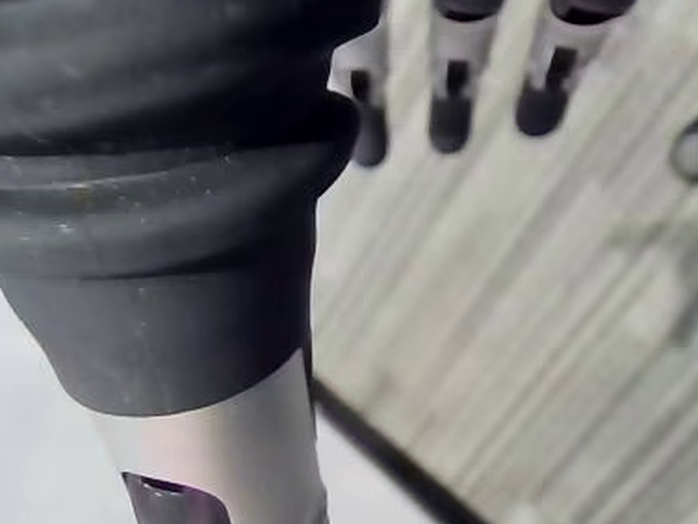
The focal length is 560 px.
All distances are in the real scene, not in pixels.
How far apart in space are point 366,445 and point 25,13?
2.290 feet

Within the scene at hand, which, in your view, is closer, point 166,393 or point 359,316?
point 166,393

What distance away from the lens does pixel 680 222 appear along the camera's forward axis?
509mm

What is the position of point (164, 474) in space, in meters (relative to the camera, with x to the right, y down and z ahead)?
(-0.025, 0.029, 0.083)

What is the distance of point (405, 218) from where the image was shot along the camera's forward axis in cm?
65.9

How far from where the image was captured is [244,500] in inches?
3.54

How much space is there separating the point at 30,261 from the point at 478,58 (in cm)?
13.2

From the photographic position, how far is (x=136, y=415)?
7.6 centimetres

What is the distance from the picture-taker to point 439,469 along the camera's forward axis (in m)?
0.69

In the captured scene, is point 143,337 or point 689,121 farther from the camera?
point 689,121

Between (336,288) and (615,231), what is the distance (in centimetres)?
34.4

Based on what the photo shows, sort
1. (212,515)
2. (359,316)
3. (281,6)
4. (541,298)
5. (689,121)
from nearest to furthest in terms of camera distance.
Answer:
(281,6) → (212,515) → (689,121) → (541,298) → (359,316)

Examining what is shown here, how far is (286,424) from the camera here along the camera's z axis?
0.09m

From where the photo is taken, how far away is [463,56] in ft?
0.51

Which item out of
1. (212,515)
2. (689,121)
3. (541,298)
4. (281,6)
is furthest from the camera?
(541,298)

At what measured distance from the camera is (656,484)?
0.56m

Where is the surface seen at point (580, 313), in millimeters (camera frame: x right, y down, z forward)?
(242, 54, 573)

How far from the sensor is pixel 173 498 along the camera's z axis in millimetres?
86

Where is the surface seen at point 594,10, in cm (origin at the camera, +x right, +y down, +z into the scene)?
(5.7, -5.8, 12.2)

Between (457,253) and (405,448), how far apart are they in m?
0.26

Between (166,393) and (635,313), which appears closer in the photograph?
(166,393)

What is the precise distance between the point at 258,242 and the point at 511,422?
0.62 m

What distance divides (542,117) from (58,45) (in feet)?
0.53
